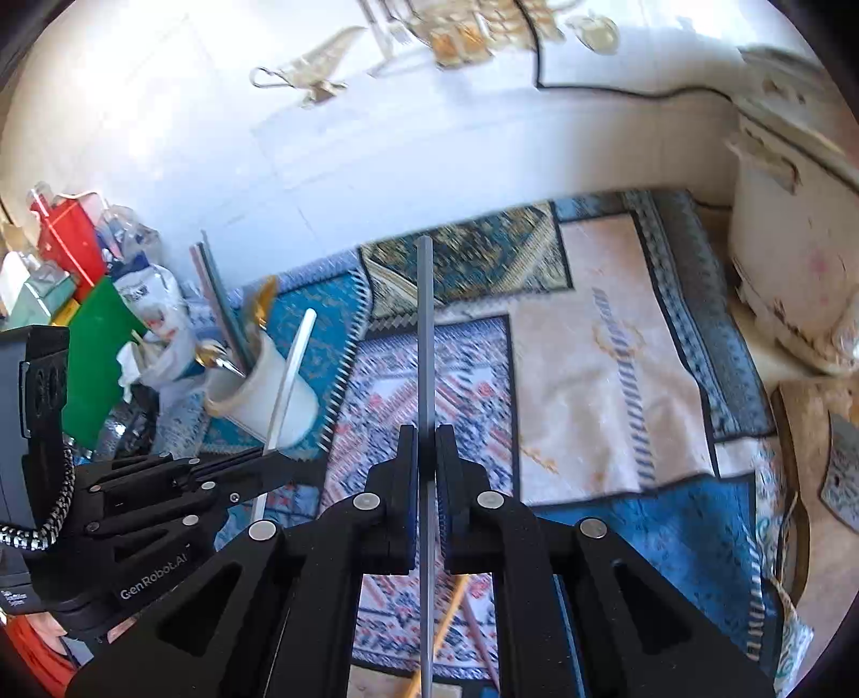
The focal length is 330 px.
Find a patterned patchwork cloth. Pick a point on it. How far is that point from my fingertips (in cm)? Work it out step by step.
Where the fingertips would meet: at (422, 446), depth ≈ 12.9 cm
Patterned patchwork cloth: at (502, 253), depth ≈ 35.6 cm
Ahead = object depth - fingertip depth = 35.6 - 12.9 = 22.7 cm
Right of the fingertips ≈ 9.3 cm
Down from the fingertips ≈ -15.2 cm
Total distance = sqrt(ahead^2 + right^2 + down^2) = sqrt(22.7^2 + 9.3^2 + (-15.2)^2) = 28.9 cm
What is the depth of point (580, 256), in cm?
32.3
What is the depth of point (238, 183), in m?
0.33
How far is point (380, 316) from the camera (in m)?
0.40
